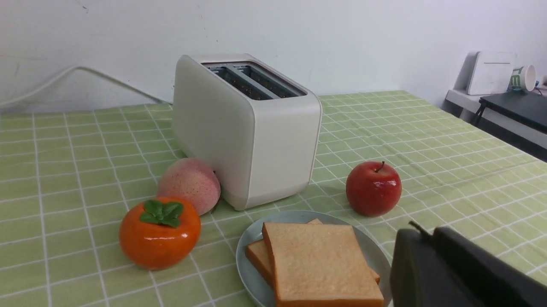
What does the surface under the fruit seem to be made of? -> Light-coloured tiles or tile-patterned laminate
Between point [344, 177] and point [290, 227], which is at greater depth? -> point [344, 177]
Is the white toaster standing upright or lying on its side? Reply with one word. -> Upright
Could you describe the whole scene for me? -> A white toaster stands on a light surface marked with a grid of lines, with a plate of bread slices in front of it. Around the plate are a red apple, an orange-red fruit with a green leafy top and a pinkish round fruit. Part of a dark gripper shows at the lower right, and a few more items sit in the background.
Okay, point [7, 192] versus point [481, 36]: which one's closer to the camera? -> point [7, 192]
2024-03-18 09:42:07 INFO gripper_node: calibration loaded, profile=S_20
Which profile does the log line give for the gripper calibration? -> The log line gives the profile as S_20.
Find the depth of point [51, 245]. Give it in inches. Leave out the unit. -> 16.7
